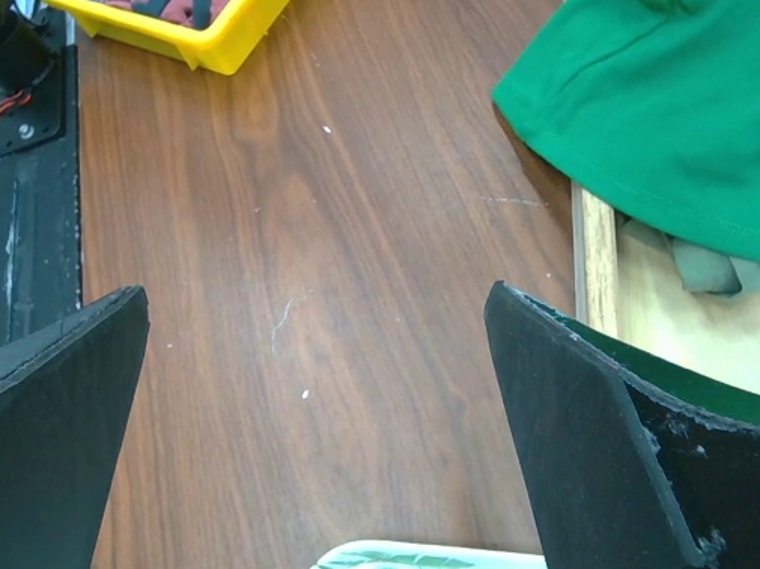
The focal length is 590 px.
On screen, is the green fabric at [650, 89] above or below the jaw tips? Above
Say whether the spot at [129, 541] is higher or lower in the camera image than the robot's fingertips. Lower
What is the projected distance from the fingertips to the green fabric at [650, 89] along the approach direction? 19.7 cm
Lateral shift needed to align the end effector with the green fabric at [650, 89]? Right: 19.2 cm
